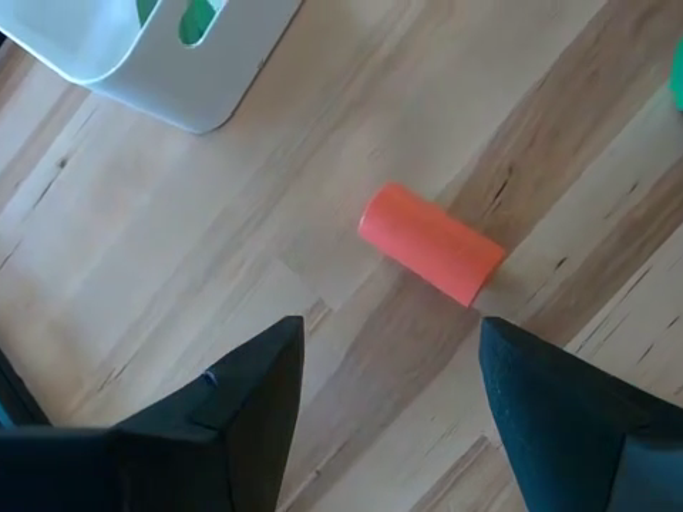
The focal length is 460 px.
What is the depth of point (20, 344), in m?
0.292
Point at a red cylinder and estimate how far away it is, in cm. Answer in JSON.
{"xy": [433, 246], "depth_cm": 19.8}
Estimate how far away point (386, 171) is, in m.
0.234
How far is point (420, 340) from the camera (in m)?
0.220
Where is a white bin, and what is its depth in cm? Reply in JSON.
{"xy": [171, 64], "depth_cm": 20.8}
